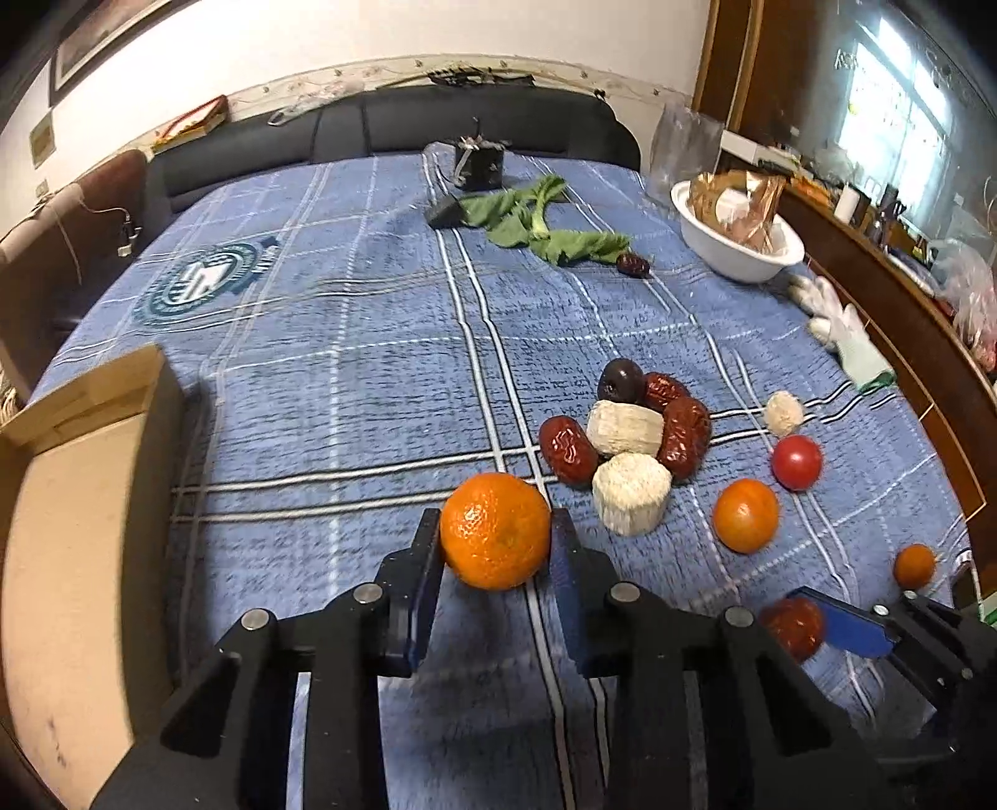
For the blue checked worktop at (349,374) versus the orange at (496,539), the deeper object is the blue checked worktop.
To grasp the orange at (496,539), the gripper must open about 3.3cm.
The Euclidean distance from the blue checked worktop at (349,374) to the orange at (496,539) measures 12.6cm.
